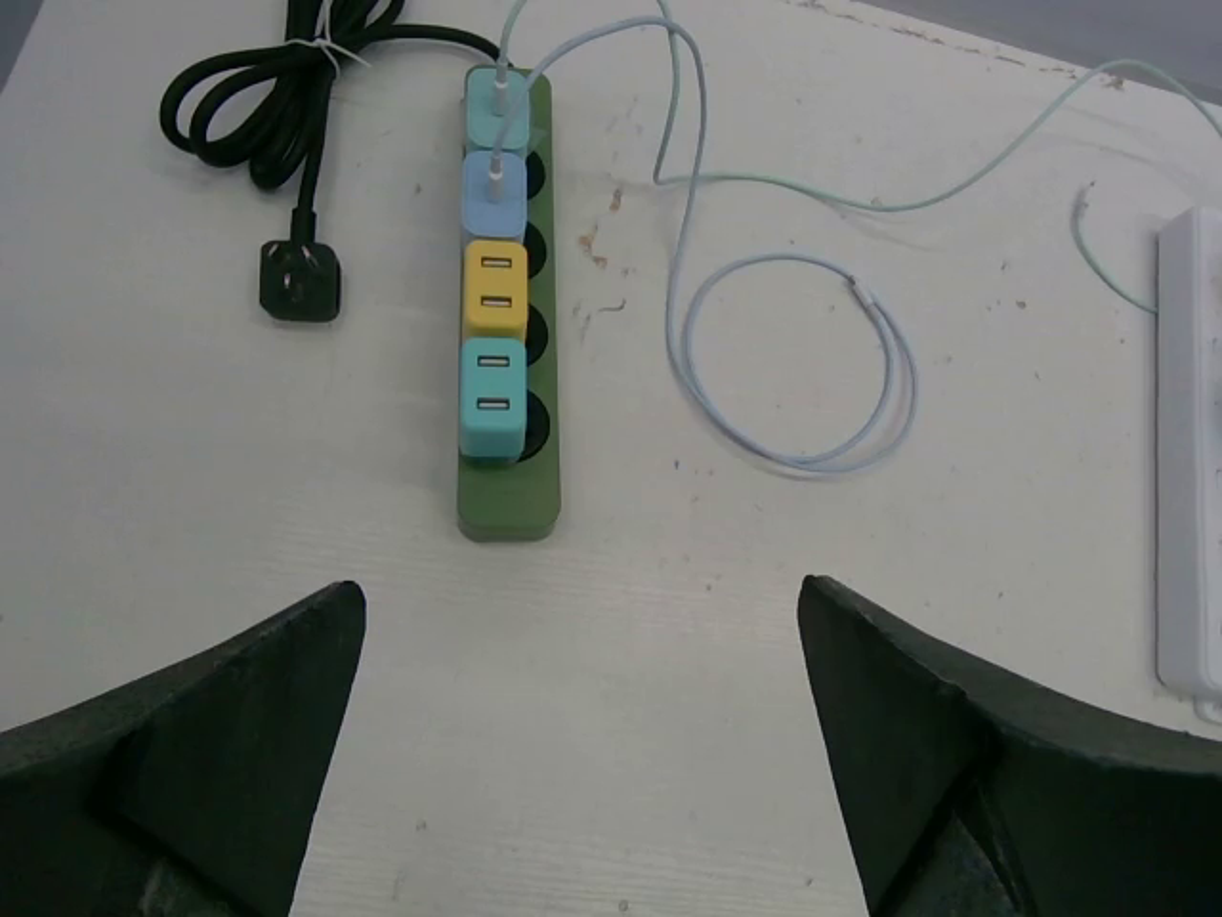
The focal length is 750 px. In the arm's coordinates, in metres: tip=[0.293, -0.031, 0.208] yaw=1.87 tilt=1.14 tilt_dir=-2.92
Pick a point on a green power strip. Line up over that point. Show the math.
Green power strip: at (510, 512)
Going straight down, the gripper lands at: (522, 642)
Offset right in the image ≈ -0.008 m
Offset up in the image ≈ 0.054 m
Image right, in the arm's axes = (cos(yaw), sin(yaw)) = (cos(1.87), sin(1.87)) = (-0.295, 0.956)
Image up, in the arm's axes = (-sin(yaw), cos(yaw)) = (-0.956, -0.295)
Move = offset right * image right + offset up * image up = -0.008 * (-0.295, 0.956) + 0.054 * (-0.956, -0.295) = (-0.049, -0.024) m
New position = tip + move = (0.293, -0.031) + (-0.049, -0.024) = (0.244, -0.055) m
Length of the move = sqrt((-0.049)^2 + (-0.024)^2) = 0.055 m
Already lined up (within 0.02 m)? 0.055 >= 0.02, so no
